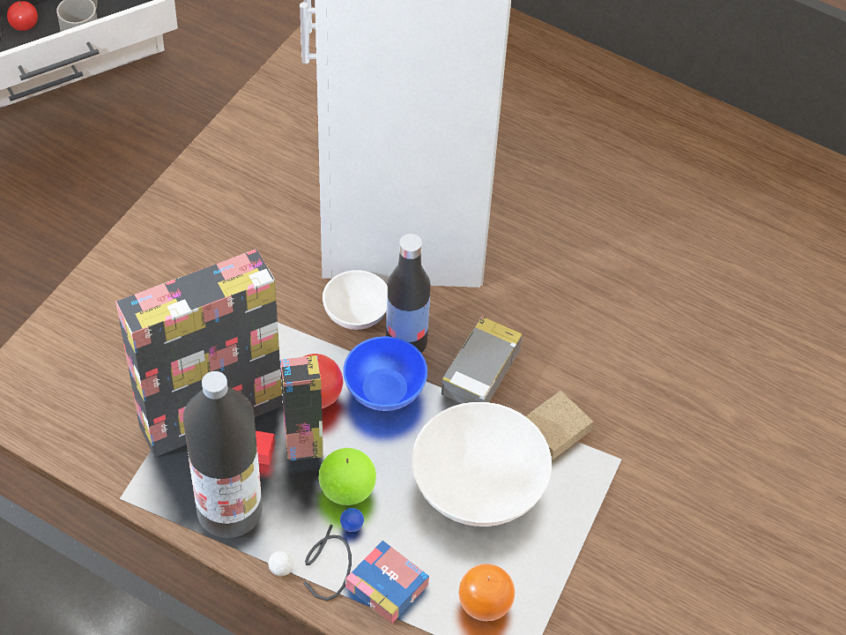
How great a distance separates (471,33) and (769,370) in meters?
0.709

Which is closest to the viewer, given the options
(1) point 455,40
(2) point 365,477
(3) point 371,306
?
(1) point 455,40

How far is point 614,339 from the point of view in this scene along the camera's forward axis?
2.521 m

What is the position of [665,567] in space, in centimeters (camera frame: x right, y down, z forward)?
(32.4, 33.3, 230.7)

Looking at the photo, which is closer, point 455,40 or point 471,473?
point 455,40

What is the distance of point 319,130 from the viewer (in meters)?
2.301

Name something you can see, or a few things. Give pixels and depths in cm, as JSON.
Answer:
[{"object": "bowl", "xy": [385, 373], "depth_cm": 246.7}, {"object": "ball", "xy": [352, 519], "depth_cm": 229.7}]

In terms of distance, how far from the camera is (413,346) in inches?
96.27

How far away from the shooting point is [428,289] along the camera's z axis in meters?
2.389

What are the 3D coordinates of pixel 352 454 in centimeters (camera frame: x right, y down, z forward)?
(-9.4, 18.3, 231.0)

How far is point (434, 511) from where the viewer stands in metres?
2.343

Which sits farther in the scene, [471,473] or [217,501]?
[471,473]

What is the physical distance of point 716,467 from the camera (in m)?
2.400

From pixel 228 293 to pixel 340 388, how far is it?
292mm

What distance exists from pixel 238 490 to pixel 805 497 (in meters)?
0.780

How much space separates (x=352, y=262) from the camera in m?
2.527

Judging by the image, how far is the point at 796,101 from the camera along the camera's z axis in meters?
2.718

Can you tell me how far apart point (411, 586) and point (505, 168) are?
755 mm
